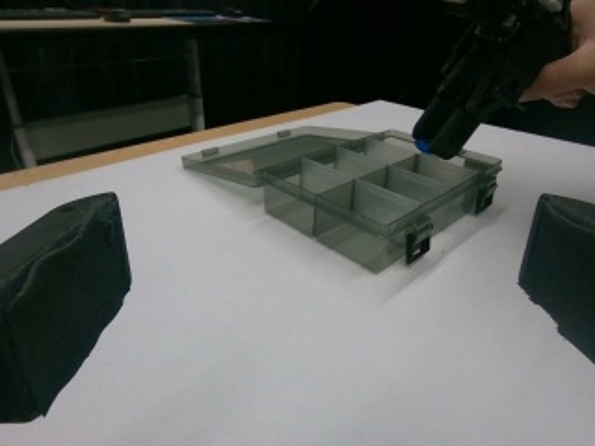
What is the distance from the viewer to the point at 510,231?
0.354 metres

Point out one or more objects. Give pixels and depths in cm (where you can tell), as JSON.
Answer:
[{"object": "compartment box", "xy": [367, 210]}, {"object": "blue wheel", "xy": [426, 145], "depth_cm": 35.4}]

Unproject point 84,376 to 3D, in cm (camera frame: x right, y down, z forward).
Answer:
(-10.9, 7.9, 20.5)

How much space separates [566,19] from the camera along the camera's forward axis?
280 millimetres

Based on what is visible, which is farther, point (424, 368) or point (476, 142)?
point (476, 142)

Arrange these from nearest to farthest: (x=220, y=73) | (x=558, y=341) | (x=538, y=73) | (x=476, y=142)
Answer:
(x=558, y=341), (x=538, y=73), (x=476, y=142), (x=220, y=73)

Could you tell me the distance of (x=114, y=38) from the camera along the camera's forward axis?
3.198 feet

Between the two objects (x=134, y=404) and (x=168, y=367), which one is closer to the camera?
(x=134, y=404)

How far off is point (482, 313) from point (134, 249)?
0.825 feet

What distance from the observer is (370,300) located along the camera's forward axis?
266 mm

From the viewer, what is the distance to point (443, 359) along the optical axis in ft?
0.732

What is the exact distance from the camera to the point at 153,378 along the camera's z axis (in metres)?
0.206

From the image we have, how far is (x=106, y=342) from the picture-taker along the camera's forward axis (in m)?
0.225

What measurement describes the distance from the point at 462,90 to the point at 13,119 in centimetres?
152.2

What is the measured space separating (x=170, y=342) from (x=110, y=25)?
41.04 inches

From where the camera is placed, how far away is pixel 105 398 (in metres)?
0.194

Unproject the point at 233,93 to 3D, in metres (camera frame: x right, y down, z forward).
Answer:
(-0.278, -0.558, 1.741)

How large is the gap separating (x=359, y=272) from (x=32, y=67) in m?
1.629
